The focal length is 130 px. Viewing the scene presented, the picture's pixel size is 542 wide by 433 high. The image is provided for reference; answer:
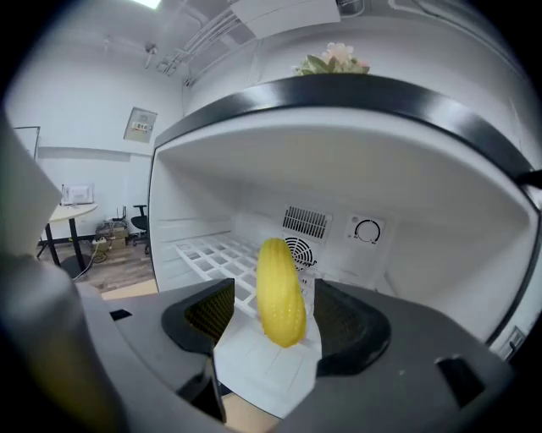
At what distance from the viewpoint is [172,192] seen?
0.180m

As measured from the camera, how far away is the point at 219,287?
71 millimetres

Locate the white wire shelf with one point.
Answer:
[211, 254]

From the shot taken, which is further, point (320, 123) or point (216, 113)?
point (216, 113)

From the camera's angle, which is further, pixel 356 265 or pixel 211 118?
pixel 356 265

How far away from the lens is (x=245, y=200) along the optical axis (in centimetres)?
32.5

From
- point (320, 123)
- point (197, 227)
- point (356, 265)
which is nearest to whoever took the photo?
point (320, 123)

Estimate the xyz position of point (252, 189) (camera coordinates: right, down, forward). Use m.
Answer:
(-0.048, -0.068, 0.312)

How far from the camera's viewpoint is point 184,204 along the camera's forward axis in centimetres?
20.5

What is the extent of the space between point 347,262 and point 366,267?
0.122 ft

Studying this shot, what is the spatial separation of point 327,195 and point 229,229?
24.9cm

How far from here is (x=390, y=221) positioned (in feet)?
0.574

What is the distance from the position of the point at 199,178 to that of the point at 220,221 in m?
0.116

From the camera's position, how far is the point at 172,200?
0.184 meters

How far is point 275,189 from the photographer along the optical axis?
0.281 metres

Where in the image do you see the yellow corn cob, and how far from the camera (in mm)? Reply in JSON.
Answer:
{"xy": [280, 291], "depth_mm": 112}

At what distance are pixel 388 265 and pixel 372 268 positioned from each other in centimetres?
3.1

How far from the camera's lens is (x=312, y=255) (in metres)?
0.248

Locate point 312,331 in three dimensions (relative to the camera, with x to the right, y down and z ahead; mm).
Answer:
(96, 278, 240)
